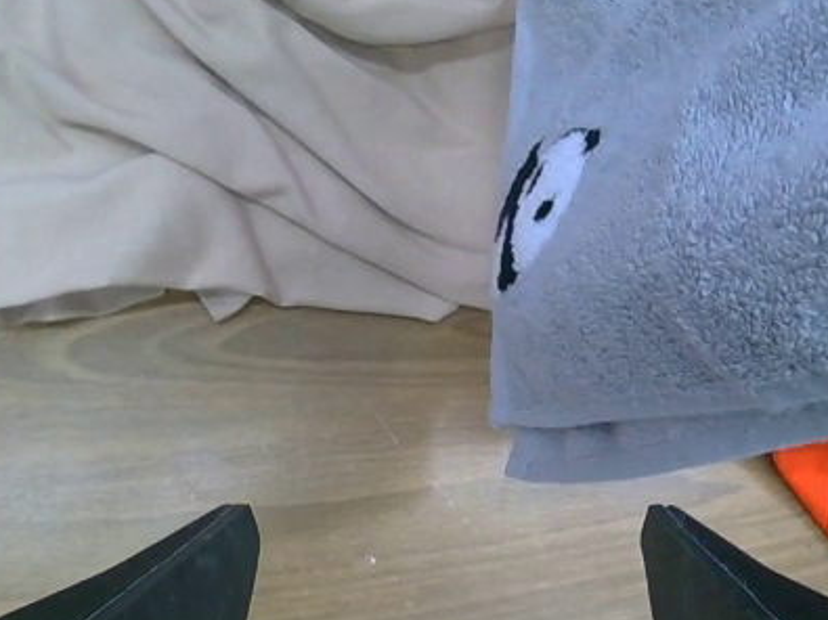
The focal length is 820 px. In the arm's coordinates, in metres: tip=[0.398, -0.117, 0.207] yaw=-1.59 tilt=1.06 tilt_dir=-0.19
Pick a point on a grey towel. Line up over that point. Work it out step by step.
Grey towel: at (826, 147)
Where the gripper would land: (330, 541)
Error right in the image ≈ 0.031 m
Error up in the image ≈ 0.044 m
Image right, in the arm's axes = (cos(yaw), sin(yaw)) = (cos(-1.59), sin(-1.59)) = (-0.019, -1.000)
Image up, in the arm's axes = (-sin(yaw), cos(yaw)) = (1.000, -0.019)
Move = error right × image right + error up × image up = 0.031 × (-0.019, -1.000) + 0.044 × (1.000, -0.019) = (0.043, -0.032) m
Target = tip + move = (0.398, -0.117) + (0.043, -0.032) = (0.441, -0.149) m
Distance to move = √(0.043² + (-0.032)²) = 0.054 m
Already lined up (within 0.02 m)? 0.054 ≥ 0.02, so no
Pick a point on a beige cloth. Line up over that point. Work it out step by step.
Beige cloth: at (231, 105)
Where the gripper would land: (330, 541)
Error right in the image ≈ -0.045 m
Error up in the image ≈ 0.163 m
Image right, in the arm's axes = (cos(yaw), sin(yaw)) = (cos(-1.59), sin(-1.59)) = (-0.019, -1.000)
Image up, in the arm's axes = (-sin(yaw), cos(yaw)) = (1.000, -0.019)
Move = error right × image right + error up × image up = -0.045 × (-0.019, -1.000) + 0.163 × (1.000, -0.019) = (0.164, 0.042) m
Target = tip + move = (0.398, -0.117) + (0.164, 0.042) = (0.562, -0.075) m
Distance to move = √(0.164² + 0.042²) = 0.169 m
Already lined up (within 0.02 m)? 0.169 ≥ 0.02, so no
